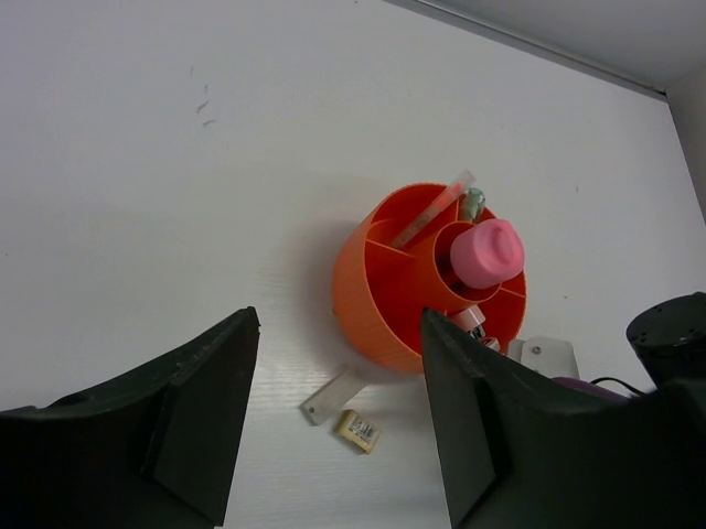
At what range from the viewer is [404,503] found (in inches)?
14.06

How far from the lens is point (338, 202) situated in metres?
0.423

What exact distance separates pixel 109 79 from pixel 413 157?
0.299m

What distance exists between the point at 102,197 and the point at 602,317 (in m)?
0.542

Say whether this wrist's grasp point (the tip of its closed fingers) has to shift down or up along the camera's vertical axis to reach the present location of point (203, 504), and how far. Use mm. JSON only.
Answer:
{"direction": "down", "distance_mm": 36}

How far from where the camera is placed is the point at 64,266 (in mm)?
314

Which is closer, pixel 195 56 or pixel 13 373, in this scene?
pixel 13 373

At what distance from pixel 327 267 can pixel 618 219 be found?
437 mm

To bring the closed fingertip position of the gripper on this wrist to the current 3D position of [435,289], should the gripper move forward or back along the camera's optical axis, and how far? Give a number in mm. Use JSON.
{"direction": "forward", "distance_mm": 154}

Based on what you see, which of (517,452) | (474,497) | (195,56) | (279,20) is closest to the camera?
(517,452)

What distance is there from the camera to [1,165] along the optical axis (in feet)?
1.042

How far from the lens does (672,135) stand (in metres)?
0.719

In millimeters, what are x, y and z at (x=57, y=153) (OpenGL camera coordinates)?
(-235, 87, -336)

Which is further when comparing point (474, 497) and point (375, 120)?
point (375, 120)

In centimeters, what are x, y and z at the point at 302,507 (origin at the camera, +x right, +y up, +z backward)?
(-4.1, -18.5, -32.7)

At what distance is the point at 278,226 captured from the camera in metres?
0.390

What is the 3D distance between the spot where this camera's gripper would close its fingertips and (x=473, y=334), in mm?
216

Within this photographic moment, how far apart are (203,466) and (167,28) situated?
0.436 meters

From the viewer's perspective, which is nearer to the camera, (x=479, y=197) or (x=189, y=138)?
(x=479, y=197)

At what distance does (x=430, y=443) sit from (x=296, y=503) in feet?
0.419

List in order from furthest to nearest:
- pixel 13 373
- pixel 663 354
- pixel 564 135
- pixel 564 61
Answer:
pixel 564 61, pixel 564 135, pixel 13 373, pixel 663 354

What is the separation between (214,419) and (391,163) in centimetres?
39.3

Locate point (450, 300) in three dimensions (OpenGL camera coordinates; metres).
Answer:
(0.066, -0.025, -0.303)

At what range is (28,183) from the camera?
1.054 ft

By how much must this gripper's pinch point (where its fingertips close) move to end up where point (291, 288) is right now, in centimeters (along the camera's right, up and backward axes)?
(-5.0, -0.2, -22.8)

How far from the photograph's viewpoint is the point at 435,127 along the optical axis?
505mm

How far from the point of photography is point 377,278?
1.155 ft
